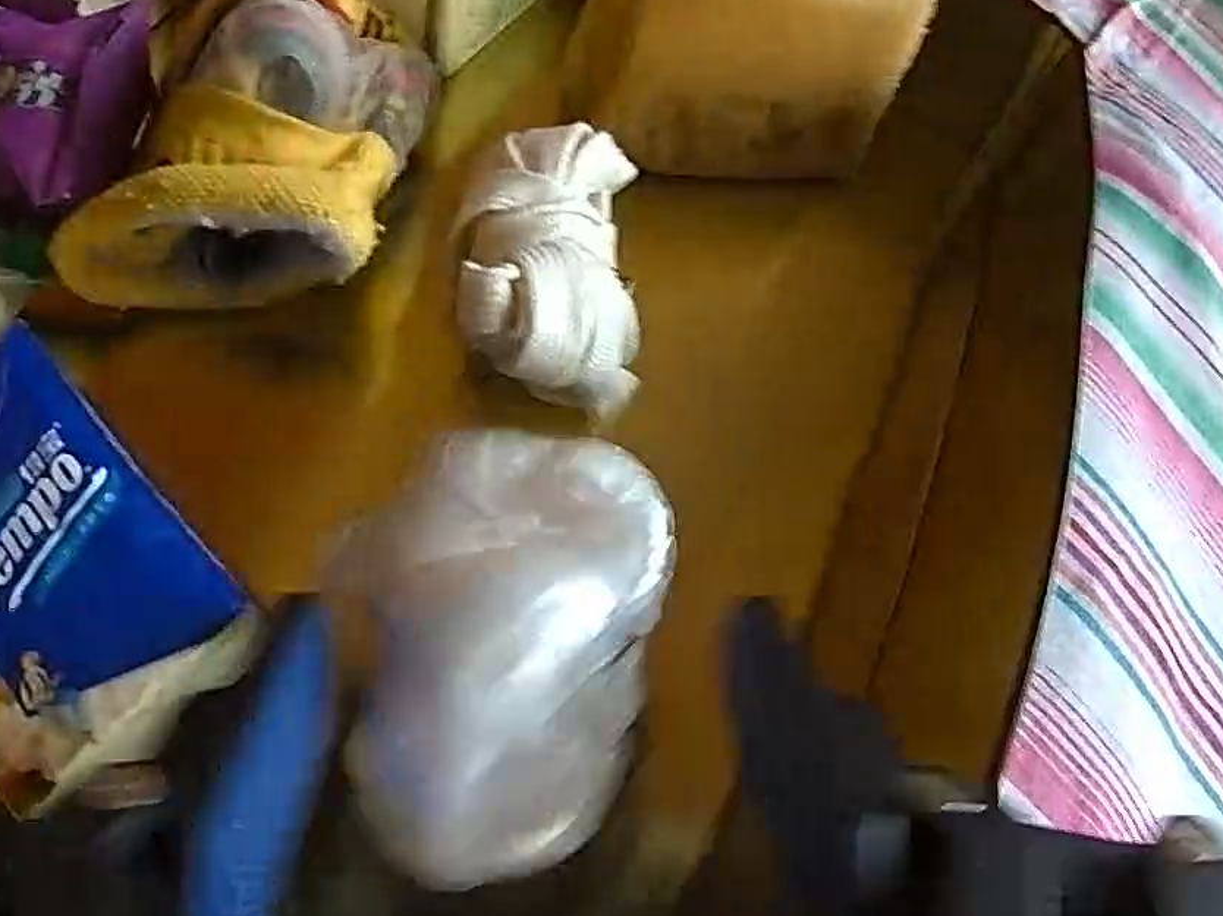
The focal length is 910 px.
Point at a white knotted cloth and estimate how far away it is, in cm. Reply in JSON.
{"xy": [546, 263], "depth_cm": 15.0}
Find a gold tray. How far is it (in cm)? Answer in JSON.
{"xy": [943, 290], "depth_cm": 19.9}
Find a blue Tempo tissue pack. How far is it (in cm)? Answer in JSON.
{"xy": [46, 541], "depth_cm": 12.0}
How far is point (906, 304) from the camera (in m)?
0.197
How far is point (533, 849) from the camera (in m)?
0.104
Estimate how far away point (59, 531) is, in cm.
12.1
